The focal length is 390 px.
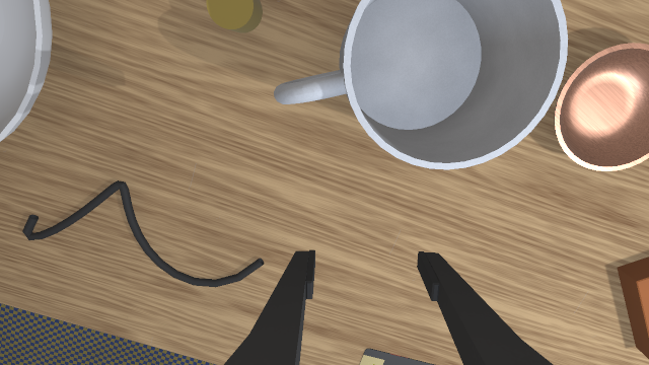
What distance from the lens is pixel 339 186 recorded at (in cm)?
27.7

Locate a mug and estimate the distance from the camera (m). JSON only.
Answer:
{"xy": [445, 75], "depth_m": 0.250}

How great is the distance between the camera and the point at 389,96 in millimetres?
255

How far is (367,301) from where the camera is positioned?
30.5 cm

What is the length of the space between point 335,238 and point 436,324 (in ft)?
0.357

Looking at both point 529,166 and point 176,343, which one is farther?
point 176,343

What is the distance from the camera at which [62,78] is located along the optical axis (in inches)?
10.18

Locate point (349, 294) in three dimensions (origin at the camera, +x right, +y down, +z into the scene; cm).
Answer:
(1.9, 8.6, 30.3)

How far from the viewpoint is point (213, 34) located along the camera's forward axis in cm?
24.9

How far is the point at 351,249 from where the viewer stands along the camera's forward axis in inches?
11.49

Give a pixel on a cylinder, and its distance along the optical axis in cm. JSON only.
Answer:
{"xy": [235, 14], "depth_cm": 21.8}

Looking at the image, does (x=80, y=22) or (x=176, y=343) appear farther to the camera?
(x=176, y=343)

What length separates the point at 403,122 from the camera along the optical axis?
0.259m

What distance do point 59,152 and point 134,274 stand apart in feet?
0.336

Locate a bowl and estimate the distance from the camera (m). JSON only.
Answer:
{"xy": [606, 110], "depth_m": 0.255}

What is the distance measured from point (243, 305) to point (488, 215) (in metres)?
0.196

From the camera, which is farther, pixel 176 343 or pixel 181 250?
pixel 176 343

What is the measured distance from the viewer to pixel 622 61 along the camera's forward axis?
0.241 m

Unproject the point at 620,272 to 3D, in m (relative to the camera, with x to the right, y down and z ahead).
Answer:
(0.217, 0.066, 0.290)

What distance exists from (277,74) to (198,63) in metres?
0.051
